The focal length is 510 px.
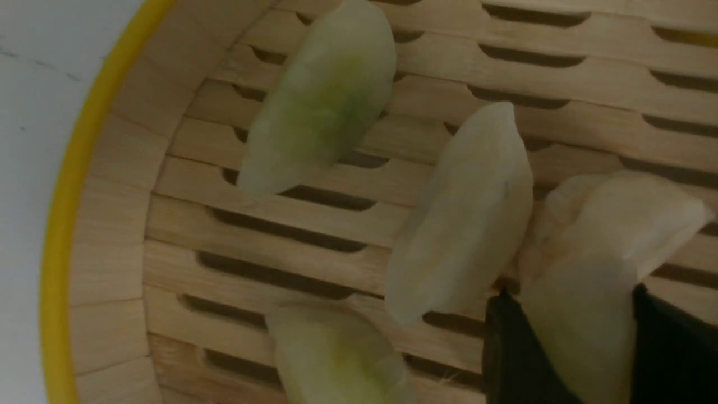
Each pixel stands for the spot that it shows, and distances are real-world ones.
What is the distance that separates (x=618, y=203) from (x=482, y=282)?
0.122ft

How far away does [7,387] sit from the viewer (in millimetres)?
197

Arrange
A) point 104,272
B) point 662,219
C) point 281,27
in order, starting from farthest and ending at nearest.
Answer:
point 281,27 → point 104,272 → point 662,219

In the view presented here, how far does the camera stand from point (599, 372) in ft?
0.353

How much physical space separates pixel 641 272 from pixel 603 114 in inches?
2.02

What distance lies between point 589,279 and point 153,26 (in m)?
0.127

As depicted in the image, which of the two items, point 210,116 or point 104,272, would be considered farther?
point 210,116

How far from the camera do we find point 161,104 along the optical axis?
15.5 centimetres

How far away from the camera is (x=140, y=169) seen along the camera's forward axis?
15.4cm

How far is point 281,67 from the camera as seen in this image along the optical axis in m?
0.160

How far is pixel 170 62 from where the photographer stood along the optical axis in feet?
0.492

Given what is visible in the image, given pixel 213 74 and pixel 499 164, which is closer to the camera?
pixel 499 164

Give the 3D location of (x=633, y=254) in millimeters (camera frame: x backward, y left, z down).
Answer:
(-116, -60, 10)

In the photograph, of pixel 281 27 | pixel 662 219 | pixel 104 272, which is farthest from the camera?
pixel 281 27

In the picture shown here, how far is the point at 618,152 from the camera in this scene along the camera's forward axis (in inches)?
5.73

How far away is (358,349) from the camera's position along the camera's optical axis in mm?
134

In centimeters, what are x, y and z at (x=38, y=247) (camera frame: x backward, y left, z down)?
(-20.4, 13.2, 1.4)

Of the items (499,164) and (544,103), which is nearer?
(499,164)

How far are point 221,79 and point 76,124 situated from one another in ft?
0.159

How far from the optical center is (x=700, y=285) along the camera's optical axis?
135 mm

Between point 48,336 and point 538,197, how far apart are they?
0.437 ft

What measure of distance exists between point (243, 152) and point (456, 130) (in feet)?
0.221

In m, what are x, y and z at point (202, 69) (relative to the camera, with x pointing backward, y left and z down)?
(-0.163, 0.053, -0.045)
